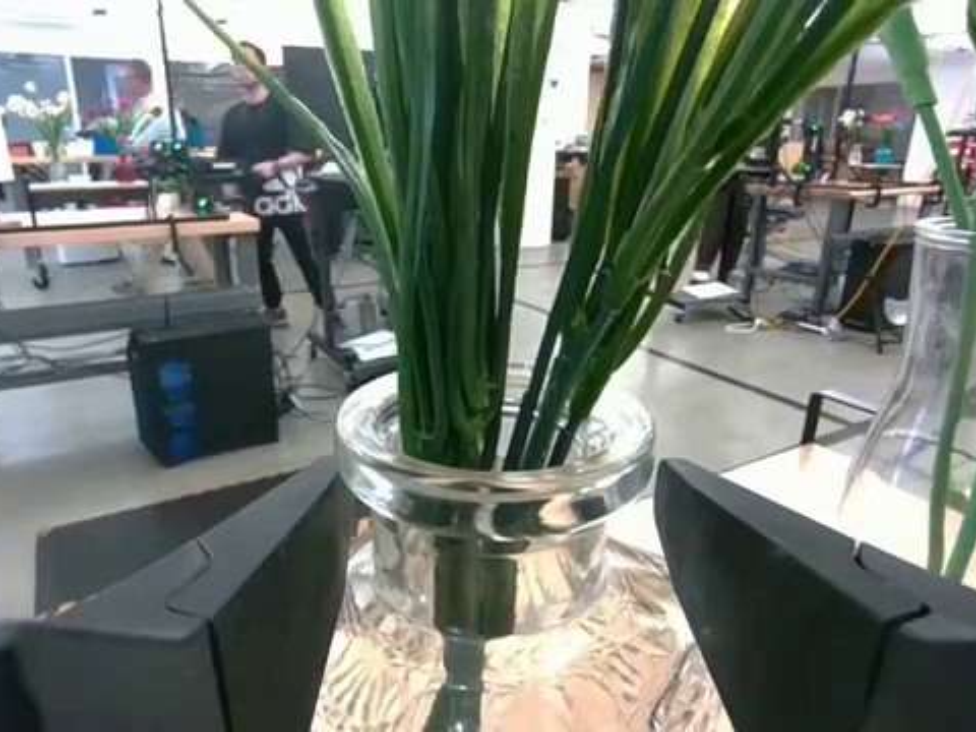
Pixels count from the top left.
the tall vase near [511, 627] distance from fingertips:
1.0 inches
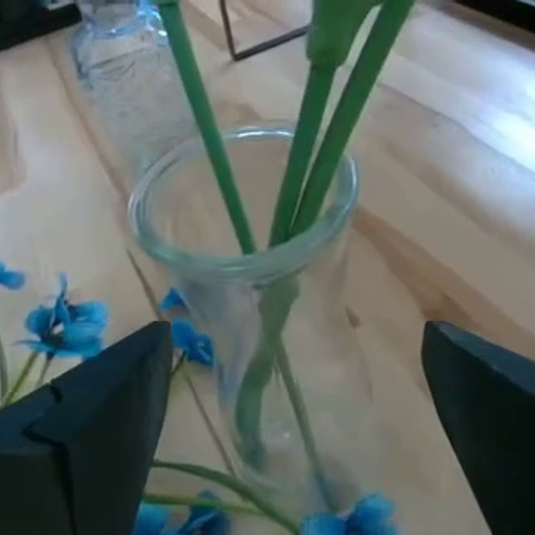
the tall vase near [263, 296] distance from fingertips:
0.9 inches
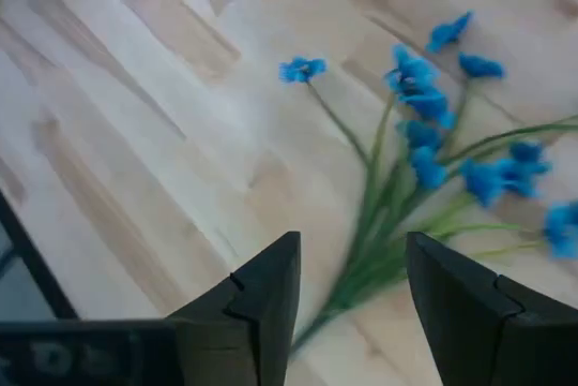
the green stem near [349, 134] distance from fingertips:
6.6 inches
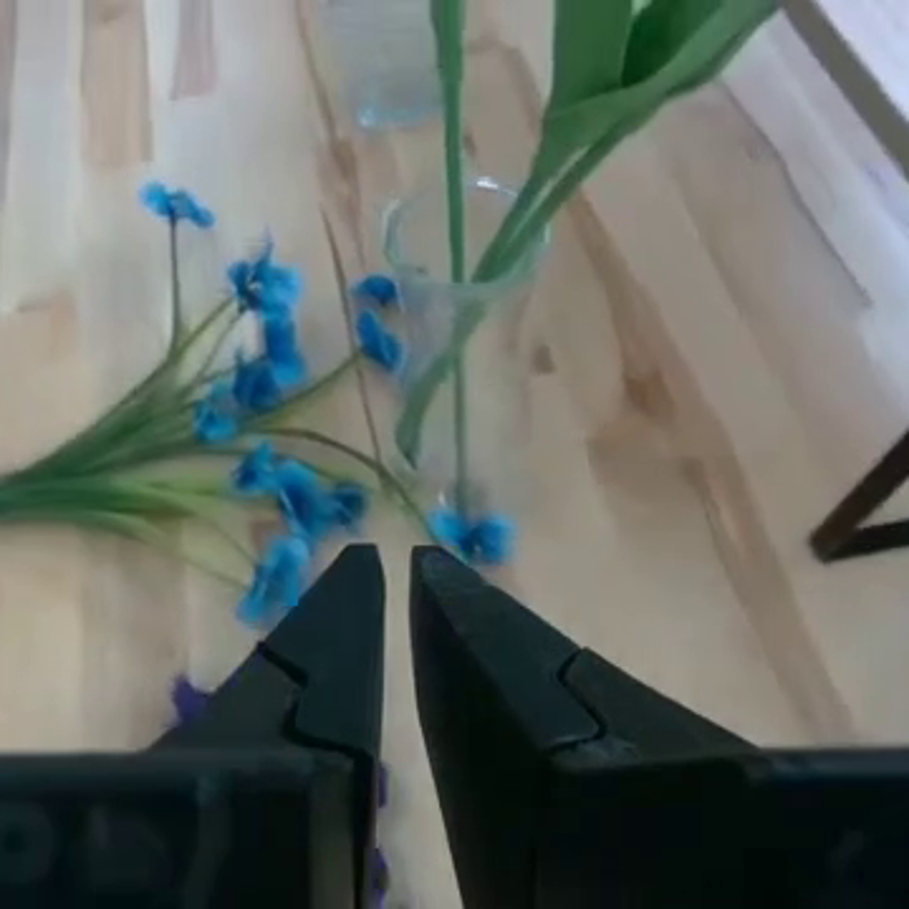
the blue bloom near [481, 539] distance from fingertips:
8.4 inches
